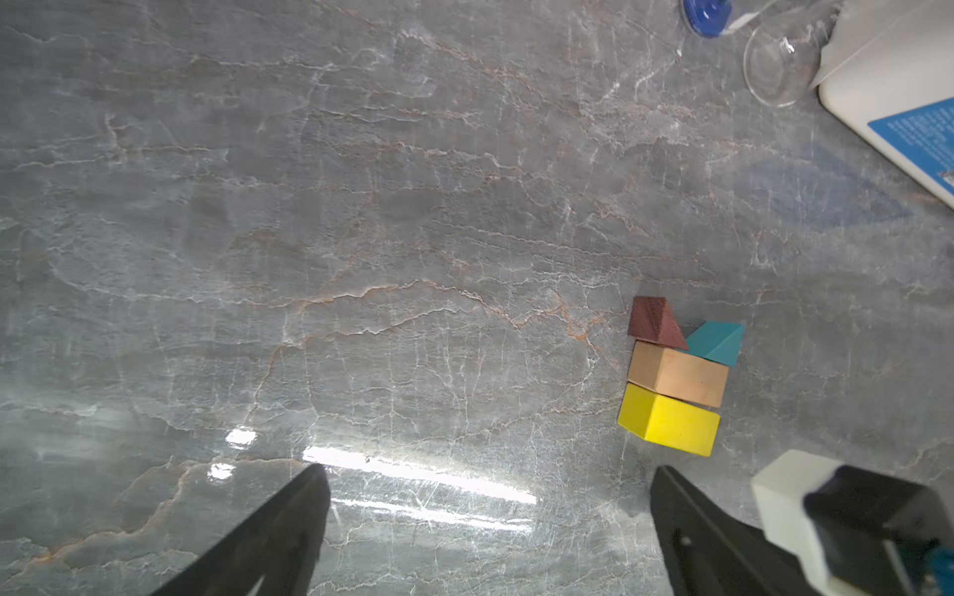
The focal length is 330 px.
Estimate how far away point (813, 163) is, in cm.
29.8
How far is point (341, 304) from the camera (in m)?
0.190
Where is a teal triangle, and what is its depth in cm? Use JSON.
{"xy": [713, 342], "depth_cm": 24.1}
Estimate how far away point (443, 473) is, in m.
0.210
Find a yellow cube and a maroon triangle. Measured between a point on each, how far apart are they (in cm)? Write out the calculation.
Yellow cube: pixel (661, 418), depth ≈ 22.0 cm
Maroon triangle: pixel (654, 326), depth ≈ 22.4 cm
Difference in the image plane ≈ 5.7 cm
Depth difference = 22.4 − 22.0 = 0.4 cm
Total distance = √(difference in the image plane² + depth difference²) = √(5.7² + 0.4²) = 5.7 cm
